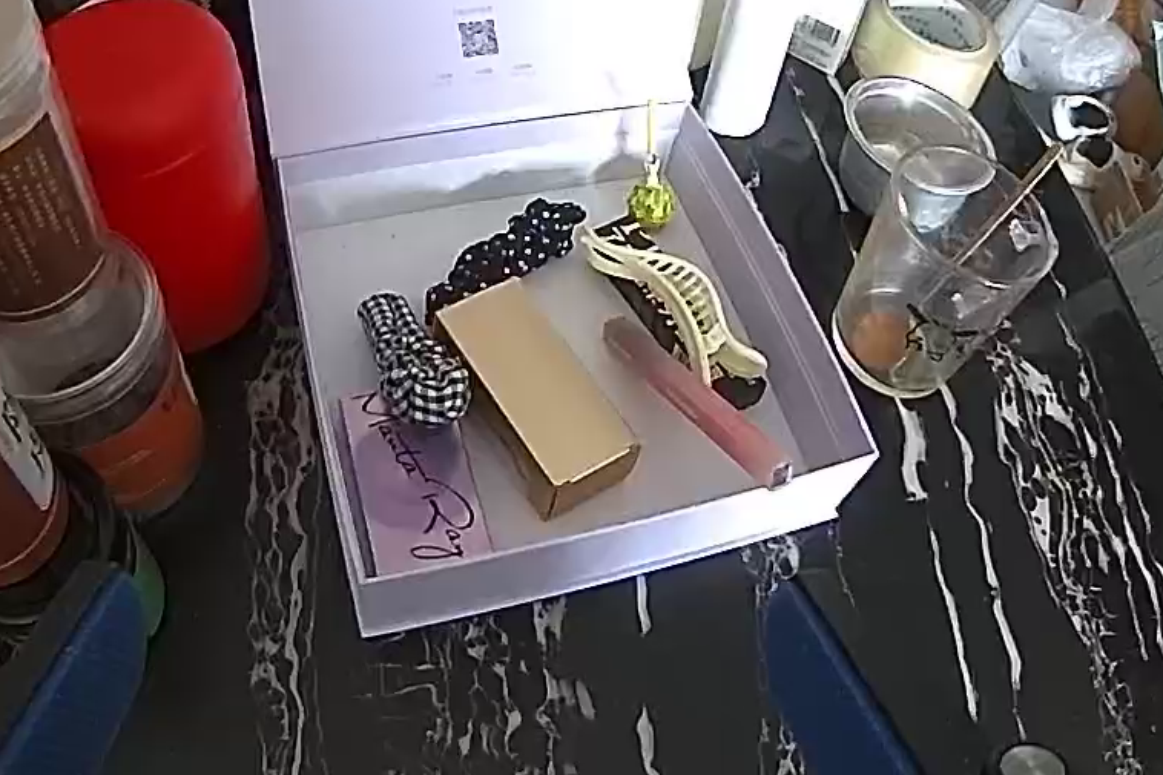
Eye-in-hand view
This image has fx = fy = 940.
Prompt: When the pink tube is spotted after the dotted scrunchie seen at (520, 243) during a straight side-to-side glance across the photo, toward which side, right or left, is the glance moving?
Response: right

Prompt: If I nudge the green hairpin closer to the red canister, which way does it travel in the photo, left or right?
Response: left

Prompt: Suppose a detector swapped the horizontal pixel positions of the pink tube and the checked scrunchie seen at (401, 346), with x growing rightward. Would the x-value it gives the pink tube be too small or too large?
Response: too small

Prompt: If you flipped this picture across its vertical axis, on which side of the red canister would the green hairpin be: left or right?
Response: left

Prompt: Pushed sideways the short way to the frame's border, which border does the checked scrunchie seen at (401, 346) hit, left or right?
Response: left

